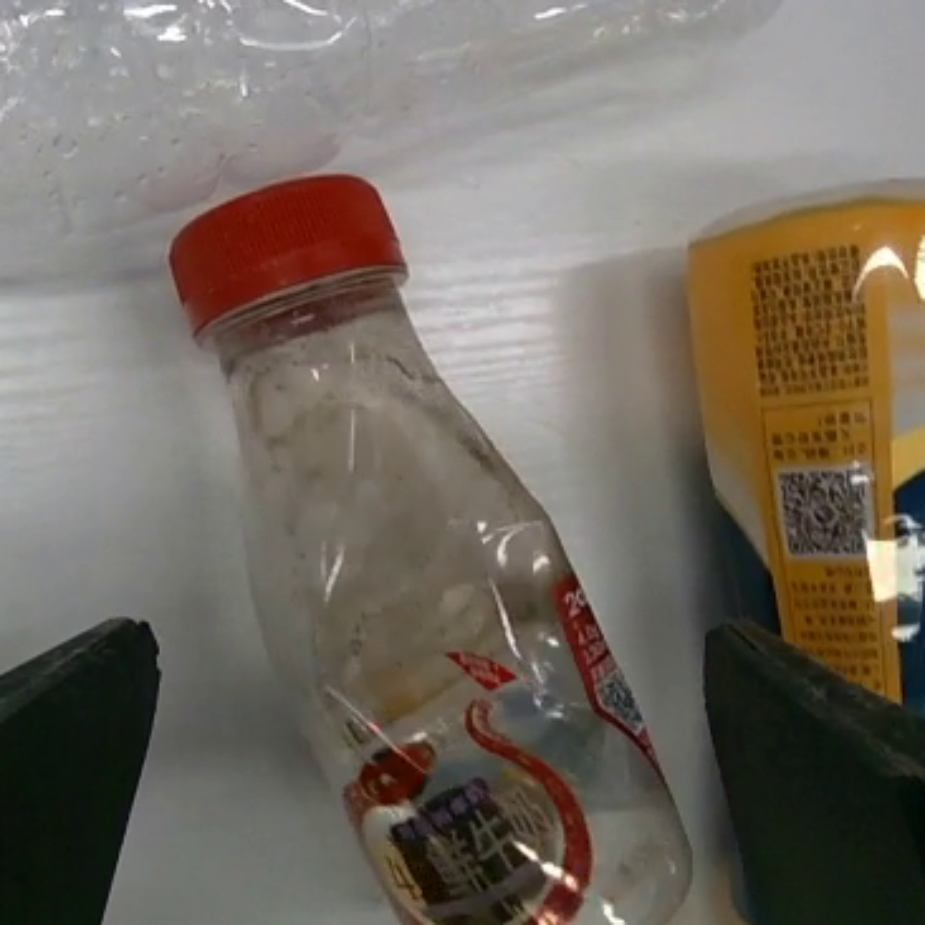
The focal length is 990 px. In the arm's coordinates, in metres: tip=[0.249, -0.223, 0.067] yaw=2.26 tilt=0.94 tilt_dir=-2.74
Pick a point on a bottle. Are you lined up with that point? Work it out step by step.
Bottle: at (526, 830)
Spot straight below the gripper: (337, 613)
Gap right in the image ≈ 0.018 m
Gap up in the image ≈ -0.032 m
Image right, in the arm's axes = (cos(yaw), sin(yaw)) = (cos(2.26), sin(2.26)) = (-0.636, 0.772)
Image up, in the arm's axes = (-sin(yaw), cos(yaw)) = (-0.772, -0.636)
Move = gap right · image right + gap up · image up = 0.018 · (-0.636, 0.772) + (-0.032) · (-0.772, -0.636) = (0.013, 0.034) m
Target = tip + move = (0.249, -0.223) + (0.013, 0.034) = (0.262, -0.189) m
Length of the move = √(0.013² + 0.034²) = 0.036 m
Lined up (within 0.02 m)? 0.036 ≥ 0.02, so no
